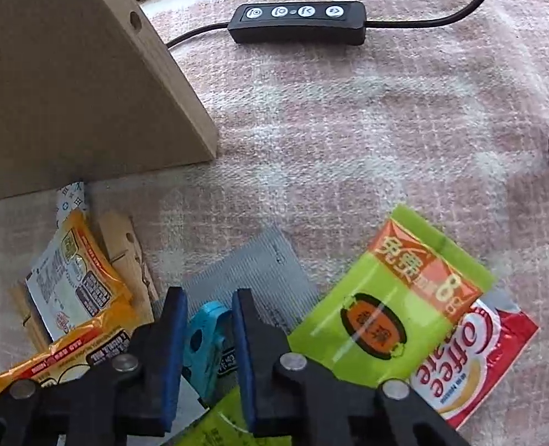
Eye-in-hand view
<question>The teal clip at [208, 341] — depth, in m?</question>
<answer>About 0.115 m from the camera.</answer>
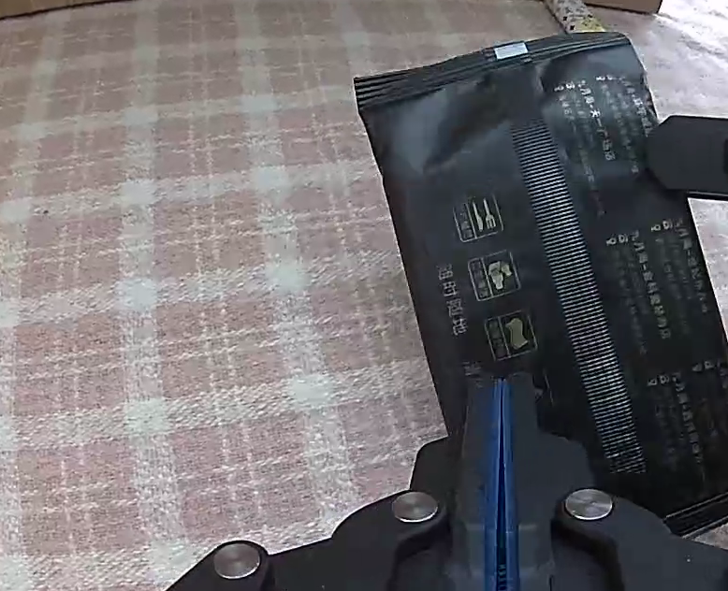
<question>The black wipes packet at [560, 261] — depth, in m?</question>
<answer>About 0.130 m from the camera.</answer>
